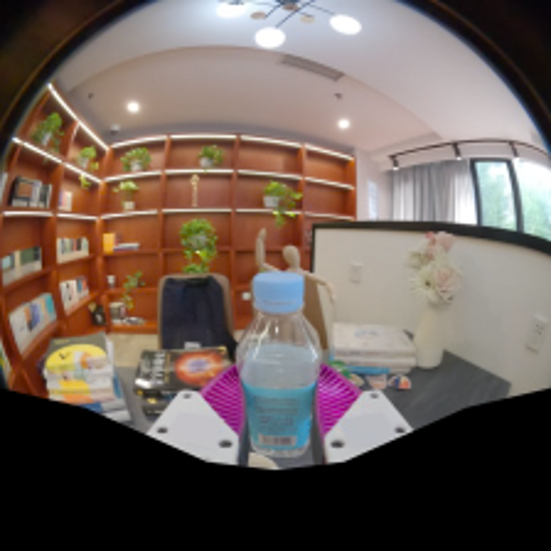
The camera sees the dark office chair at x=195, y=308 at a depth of 93.3 centimeters.
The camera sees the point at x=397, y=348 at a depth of 45.9 centimeters.
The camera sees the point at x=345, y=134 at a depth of 213.1 centimeters.
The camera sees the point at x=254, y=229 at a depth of 242.7 centimeters.
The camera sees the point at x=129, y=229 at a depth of 198.1 centimeters.
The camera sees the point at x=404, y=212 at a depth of 247.7 centimeters.
